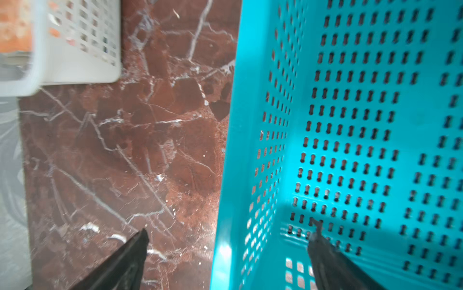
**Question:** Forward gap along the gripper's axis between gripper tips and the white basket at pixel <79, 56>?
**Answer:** 5.2 in.

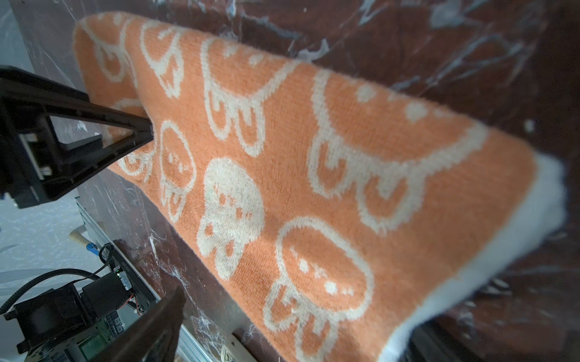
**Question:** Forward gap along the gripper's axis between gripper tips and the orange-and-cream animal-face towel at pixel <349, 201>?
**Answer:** 0.3 in.

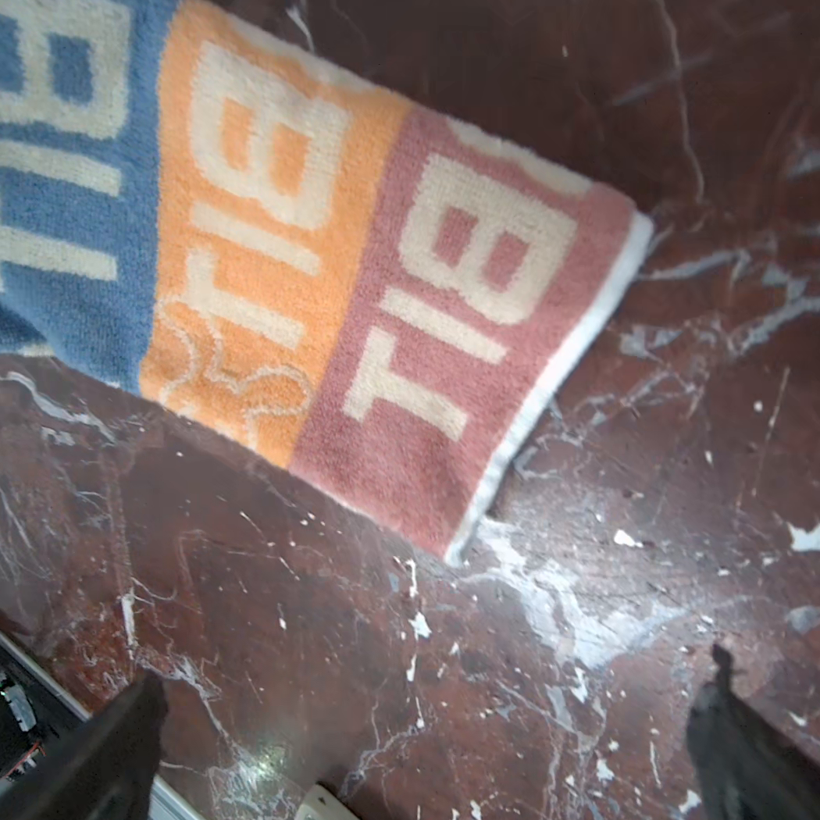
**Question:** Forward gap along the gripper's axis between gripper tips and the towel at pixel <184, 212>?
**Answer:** 4.0 in.

